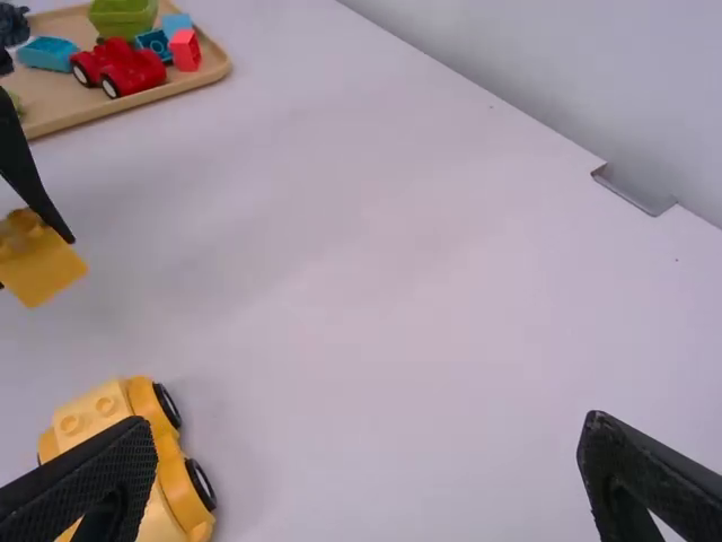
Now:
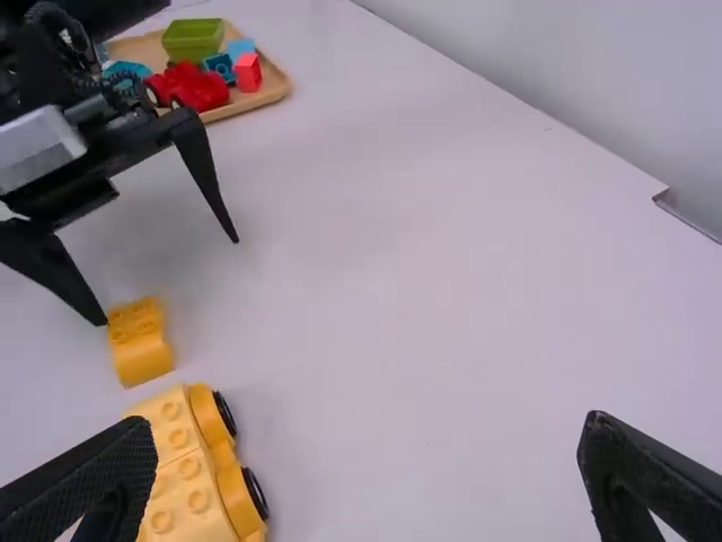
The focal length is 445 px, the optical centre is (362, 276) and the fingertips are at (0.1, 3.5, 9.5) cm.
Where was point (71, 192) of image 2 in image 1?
out of view
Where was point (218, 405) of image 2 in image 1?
[159, 398]
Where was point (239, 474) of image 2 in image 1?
[182, 466]
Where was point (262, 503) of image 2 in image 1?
[208, 493]
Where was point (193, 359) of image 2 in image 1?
[122, 349]
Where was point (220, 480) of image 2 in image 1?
[161, 473]
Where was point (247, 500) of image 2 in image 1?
[192, 492]
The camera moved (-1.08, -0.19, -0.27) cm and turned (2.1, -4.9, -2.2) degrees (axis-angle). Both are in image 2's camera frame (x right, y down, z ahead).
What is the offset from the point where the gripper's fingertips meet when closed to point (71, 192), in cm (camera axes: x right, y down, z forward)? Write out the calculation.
In image 1: out of view, so can't triangulate
Depth by eye ≈ 25.7 cm
Right of the camera ≈ -17.1 cm
Down from the camera ≈ -4.9 cm
From the fingertips = (right, down, depth) − fingertips = (-17.1, -4.9, 25.7) − (0.1, 3.5, 9.5) = (-17.2, -8.4, 16.2) cm
Between the fingers? no
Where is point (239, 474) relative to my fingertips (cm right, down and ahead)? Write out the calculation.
In image 1: (182, 466)
Lens distortion: small
With the camera's turn undone = (182, 466) rotated by (-2.1, 4.9, 2.2) degrees = (215, 473)
Parallax in x = 215 − 239 = -24 px
Pixels from centre = 215 − 362 = -147 px
Depth = (focal length × move right − pixels from centre × move ahead) ÷ parallax = (445 × (-1.08) − (-147) × (-0.27)) ÷ (-24) = (-480.6 − 39.69) ÷ (-24) = -520.29 ÷ (-24) = 21.7 cm
Right of the camera ≈ -6.1 cm
Down from the camera ≈ 9.8 cm
From the fingertips = (right, down, depth) − fingertips = (-6.1, 9.8, 21.7) − (0.1, 3.5, 9.5) = (-6.2, 6.3, 12.2) cm
Between the fingers? no
